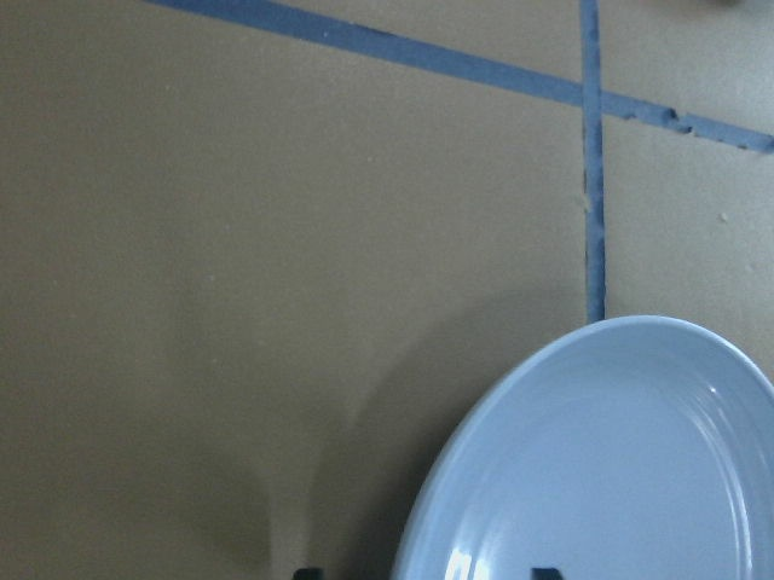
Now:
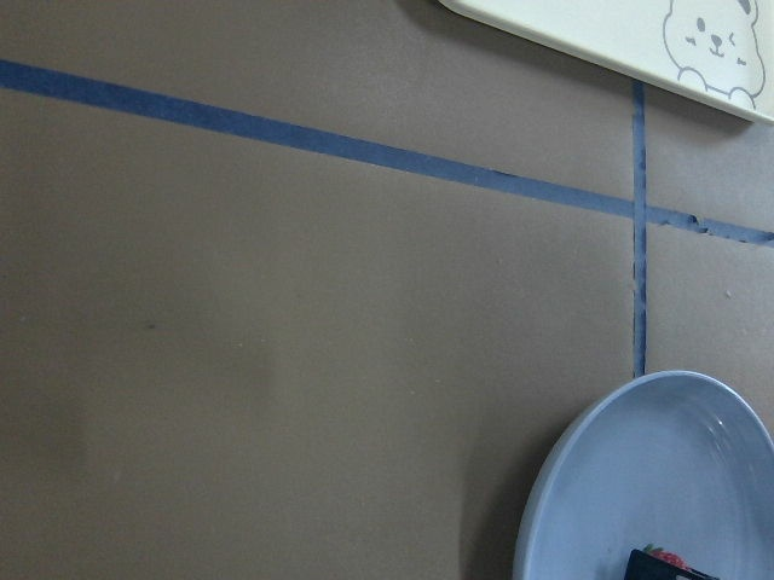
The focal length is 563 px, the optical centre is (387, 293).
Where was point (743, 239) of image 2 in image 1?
[742, 145]
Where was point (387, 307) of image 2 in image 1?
[167, 225]
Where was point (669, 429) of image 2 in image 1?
[641, 404]
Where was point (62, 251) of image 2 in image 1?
out of view
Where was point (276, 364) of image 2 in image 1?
out of view
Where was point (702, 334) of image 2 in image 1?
[687, 271]
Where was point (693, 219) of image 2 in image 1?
[671, 113]
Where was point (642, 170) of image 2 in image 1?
[594, 41]
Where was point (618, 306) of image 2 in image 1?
[562, 230]
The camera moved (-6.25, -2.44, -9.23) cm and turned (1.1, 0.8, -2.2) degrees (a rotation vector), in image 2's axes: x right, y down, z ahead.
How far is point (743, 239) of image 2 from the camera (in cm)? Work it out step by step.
Match in image 1: (742, 145)
Lens distortion: small
Corrected for the turn = (742, 145) rotated by (-1.1, -0.8, 2.2) degrees = (735, 171)
Disparity in y = 171 - 239 = -68 px
Pixels from centre = 171 - 293 = -122 px
Depth = (focal length * move down - pixels from centre * move ahead) / disparity = (563 * (-2.44) - (-122) * (-9.23)) / (-68) = (-1373.72 - 1126.06) / (-68) = -2499.78 / (-68) = 36.8 cm
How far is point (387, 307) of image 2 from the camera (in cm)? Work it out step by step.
Match in image 1: (167, 225)
Lens distortion: small
Corrected for the turn = (167, 225) rotated by (-1.1, -0.8, 2.2) degrees = (161, 227)
Disparity in x = 161 - 387 = -226 px
Pixels from centre = 161 - 387 = -226 px
Depth = (focal length * move right - pixels from centre * move ahead) / disparity = (563 * (-6.25) - (-226) * (-9.23)) / (-226) = (-3518.75 - 2085.98) / (-226) = -5604.73 / (-226) = 24.8 cm
